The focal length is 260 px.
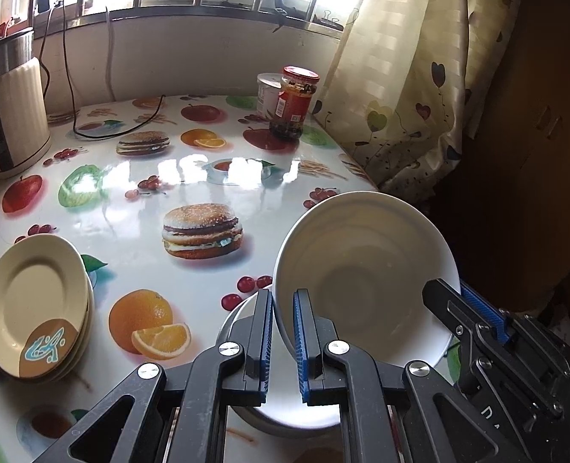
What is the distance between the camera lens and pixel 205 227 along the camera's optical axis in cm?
29.7

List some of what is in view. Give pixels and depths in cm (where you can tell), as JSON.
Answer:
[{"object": "white bowl", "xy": [367, 277], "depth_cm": 16.8}, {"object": "electric kettle", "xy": [13, 102]}, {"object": "curtain", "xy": [409, 73]}, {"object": "white cup", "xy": [269, 92], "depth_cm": 46.7}, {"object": "red-lidded jar", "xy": [296, 102], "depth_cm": 42.0}]

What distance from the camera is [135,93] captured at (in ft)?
1.59

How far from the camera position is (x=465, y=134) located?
782 mm

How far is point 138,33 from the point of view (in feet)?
1.25

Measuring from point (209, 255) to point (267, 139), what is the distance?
280 mm

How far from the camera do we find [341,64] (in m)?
0.53

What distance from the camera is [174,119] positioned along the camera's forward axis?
44.9cm

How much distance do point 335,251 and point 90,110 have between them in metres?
0.60

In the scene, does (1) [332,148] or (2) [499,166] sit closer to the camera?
(1) [332,148]

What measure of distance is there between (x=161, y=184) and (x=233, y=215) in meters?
0.11

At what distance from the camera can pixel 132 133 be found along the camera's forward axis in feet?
1.28

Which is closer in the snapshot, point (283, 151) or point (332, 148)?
point (283, 151)

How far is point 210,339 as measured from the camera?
0.706 ft

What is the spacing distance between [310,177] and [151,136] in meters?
0.29

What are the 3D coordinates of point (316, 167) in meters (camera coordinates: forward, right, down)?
(0.440, 0.054, -0.110)

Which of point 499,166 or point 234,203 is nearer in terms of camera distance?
point 234,203

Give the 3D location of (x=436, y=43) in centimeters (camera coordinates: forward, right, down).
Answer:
(41.8, 36.1, -44.0)
